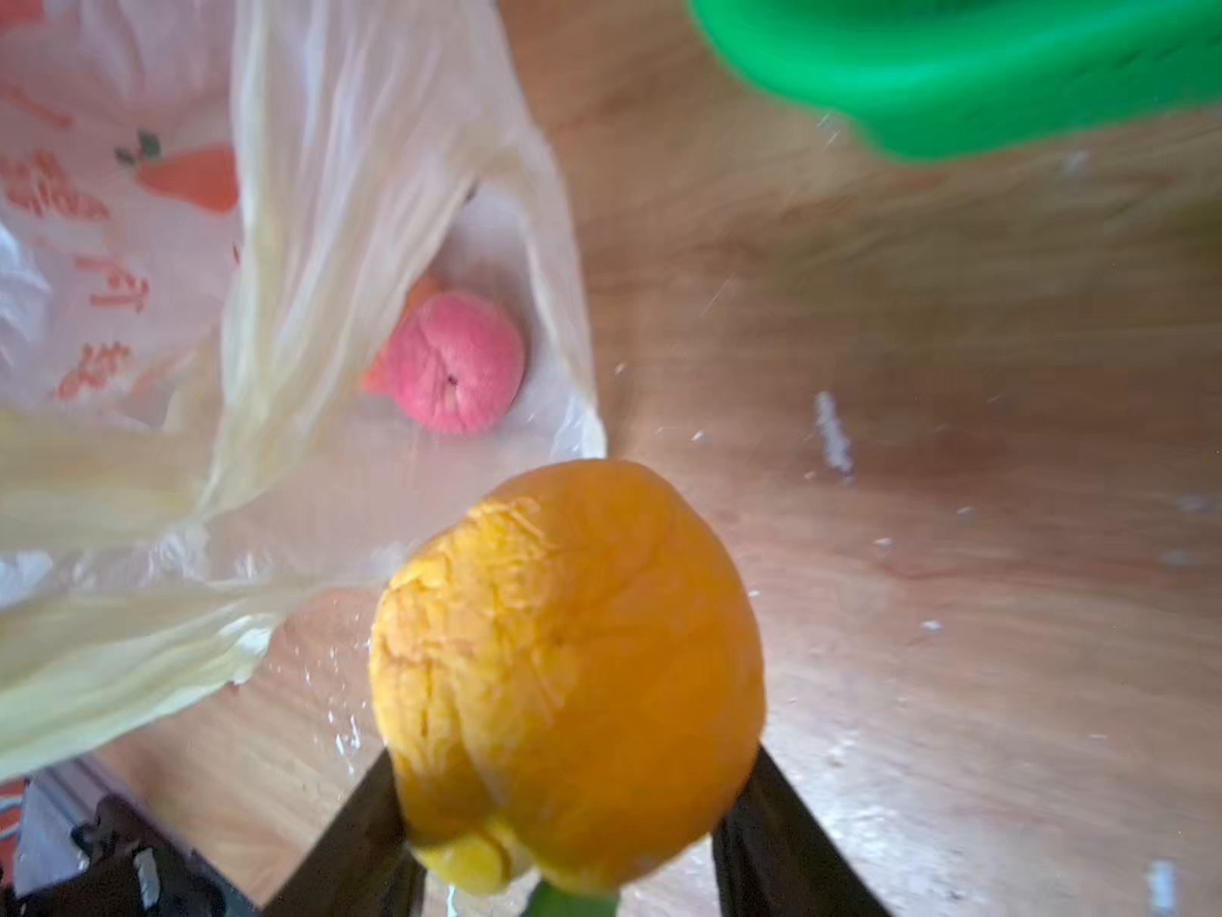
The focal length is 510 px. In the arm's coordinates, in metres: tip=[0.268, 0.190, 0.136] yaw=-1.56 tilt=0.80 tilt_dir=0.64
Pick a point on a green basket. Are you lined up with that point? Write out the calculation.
Green basket: pixel (954, 78)
Going straight down, the gripper lands at: (578, 740)
Gap right in the image ≈ 0.068 m
Gap up in the image ≈ 0.114 m
Image right, in the arm's axes = (cos(yaw), sin(yaw)) = (cos(-1.56), sin(-1.56)) = (0.011, -1.000)
Image up, in the arm's axes = (-sin(yaw), cos(yaw)) = (1.000, 0.011)
Move = gap right × image right + gap up × image up = 0.068 × (0.011, -1.000) + 0.114 × (1.000, 0.011) = (0.115, -0.067) m
New position = tip + move = (0.268, 0.190) + (0.115, -0.067) = (0.383, 0.123) m
Length of the move = √(0.115² + (-0.067)²) = 0.133 m
Lined up (within 0.02 m)? 0.133 ≥ 0.02, so no
